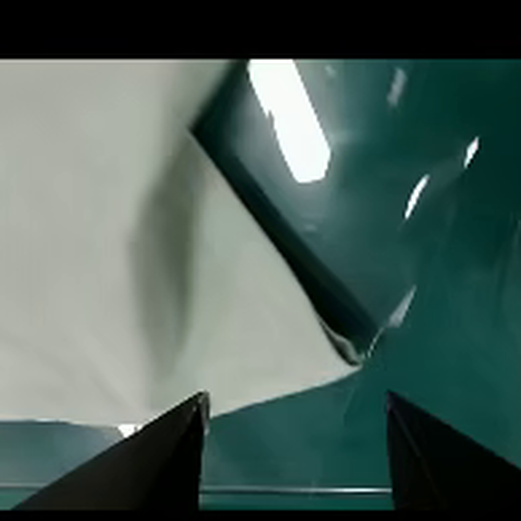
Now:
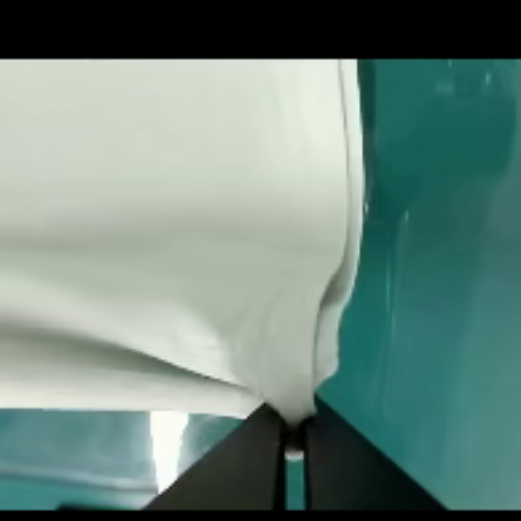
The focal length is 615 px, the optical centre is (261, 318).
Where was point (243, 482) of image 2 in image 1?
on the gripper
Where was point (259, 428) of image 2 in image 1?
on the gripper
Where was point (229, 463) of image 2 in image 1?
on the gripper
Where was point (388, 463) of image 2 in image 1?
on the gripper
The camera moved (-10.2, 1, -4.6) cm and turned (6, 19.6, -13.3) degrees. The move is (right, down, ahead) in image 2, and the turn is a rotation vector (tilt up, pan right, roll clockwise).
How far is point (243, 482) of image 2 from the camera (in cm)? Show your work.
Match in image 1: it moves with the camera, so can't triangulate
Depth ≈ 11.3 cm
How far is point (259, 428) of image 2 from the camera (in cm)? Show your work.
Match in image 1: it moves with the camera, so can't triangulate
Depth ≈ 14.0 cm
